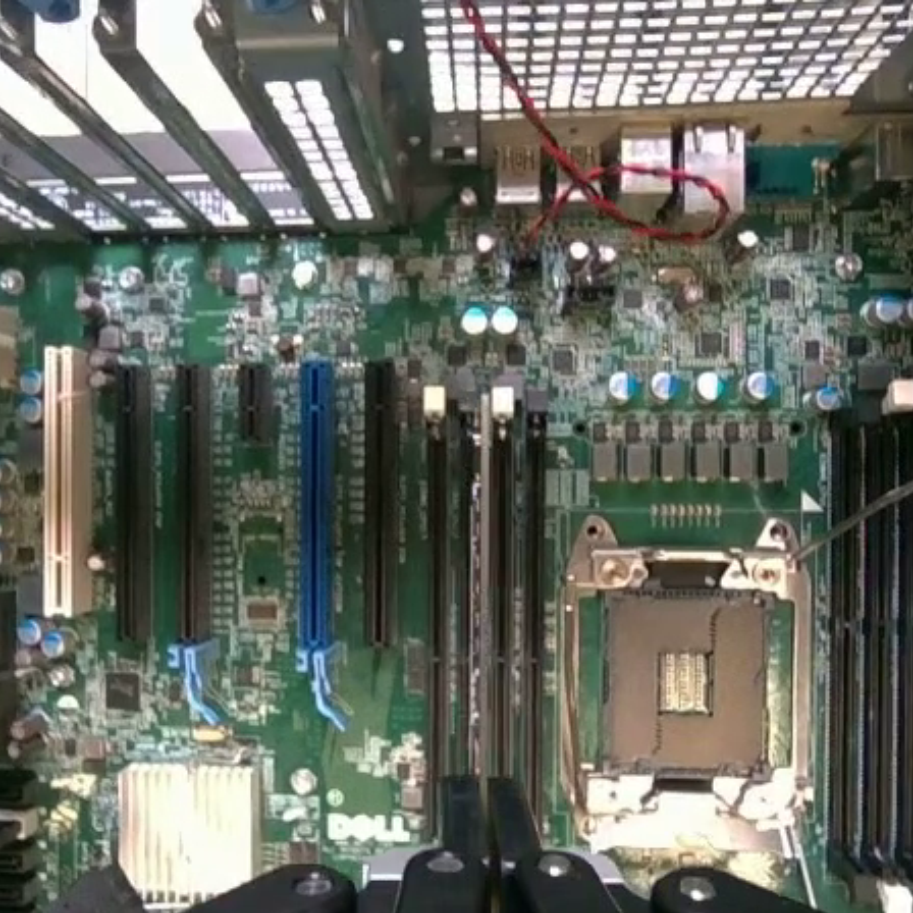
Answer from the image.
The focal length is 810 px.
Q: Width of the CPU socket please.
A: 7.6 cm
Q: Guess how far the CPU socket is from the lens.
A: 25.1 cm
